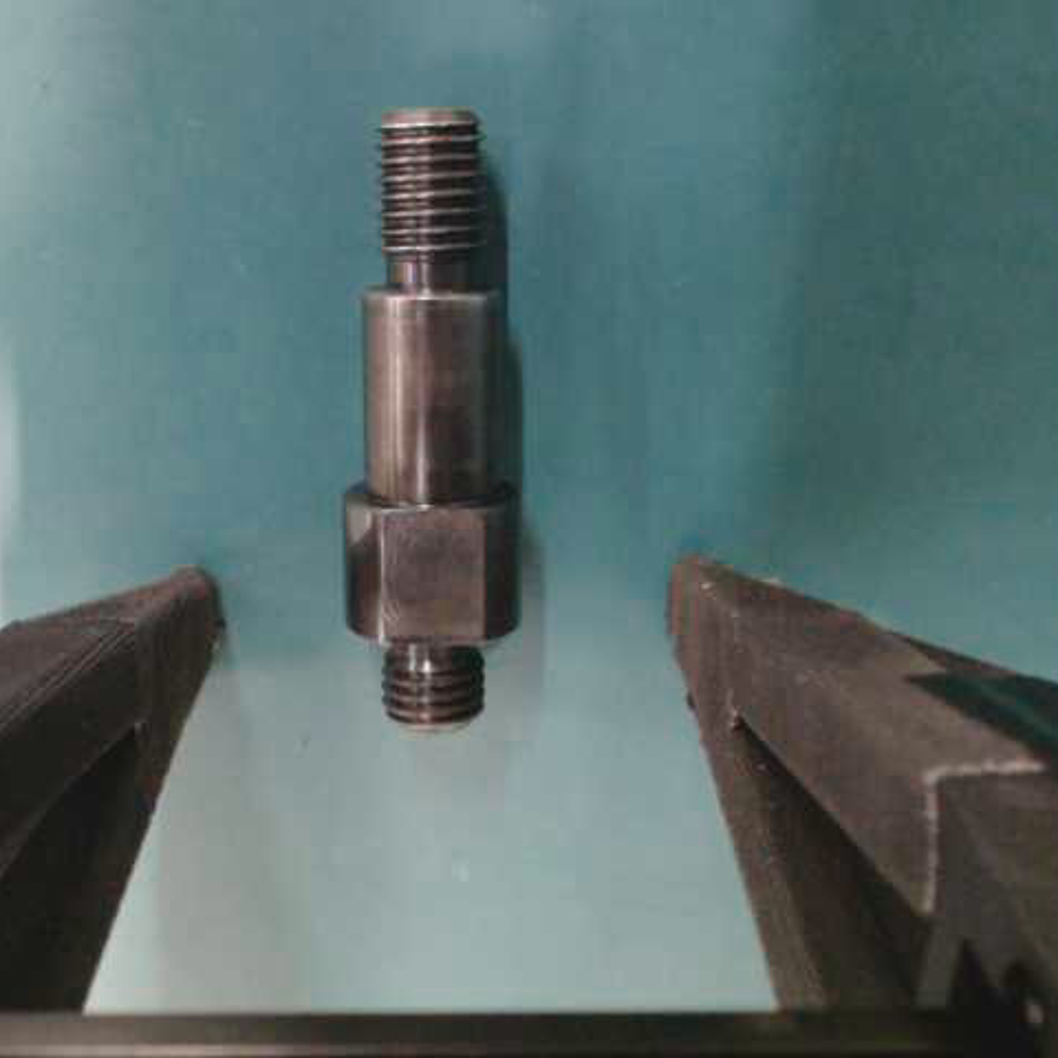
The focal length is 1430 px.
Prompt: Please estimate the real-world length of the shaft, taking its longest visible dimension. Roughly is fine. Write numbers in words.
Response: Seven centimetres

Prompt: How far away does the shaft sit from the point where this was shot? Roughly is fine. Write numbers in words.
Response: Fifteen centimetres

